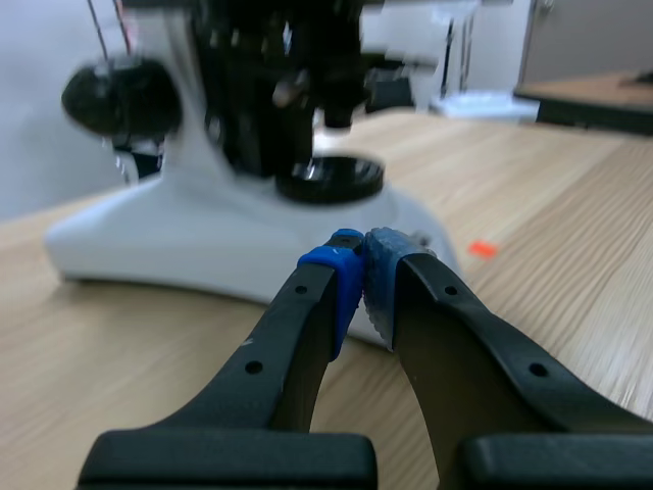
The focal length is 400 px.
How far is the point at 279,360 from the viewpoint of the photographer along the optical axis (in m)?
0.070

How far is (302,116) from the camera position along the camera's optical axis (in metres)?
0.237

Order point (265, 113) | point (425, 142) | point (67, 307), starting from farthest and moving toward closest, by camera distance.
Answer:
point (425, 142) > point (67, 307) > point (265, 113)

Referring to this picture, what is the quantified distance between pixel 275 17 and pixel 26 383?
232mm

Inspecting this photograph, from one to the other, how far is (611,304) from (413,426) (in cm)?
15.7

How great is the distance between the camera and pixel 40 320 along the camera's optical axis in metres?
0.262

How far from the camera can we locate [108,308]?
27.0 centimetres

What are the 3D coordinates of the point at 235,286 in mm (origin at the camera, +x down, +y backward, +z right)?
(21, -244, -58)

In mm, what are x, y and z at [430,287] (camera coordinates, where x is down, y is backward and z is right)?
(8, -92, 23)

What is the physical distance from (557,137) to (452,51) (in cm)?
218.5

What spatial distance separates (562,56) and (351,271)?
3.005 metres

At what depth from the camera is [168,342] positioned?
0.236 m

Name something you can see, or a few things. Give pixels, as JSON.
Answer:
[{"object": "ring", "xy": [329, 181]}]

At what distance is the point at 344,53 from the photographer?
20.2cm

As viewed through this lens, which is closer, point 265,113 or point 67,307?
point 265,113

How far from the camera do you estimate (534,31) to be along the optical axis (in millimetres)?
2501

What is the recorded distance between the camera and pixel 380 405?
0.188 m

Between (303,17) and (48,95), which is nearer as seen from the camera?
(303,17)
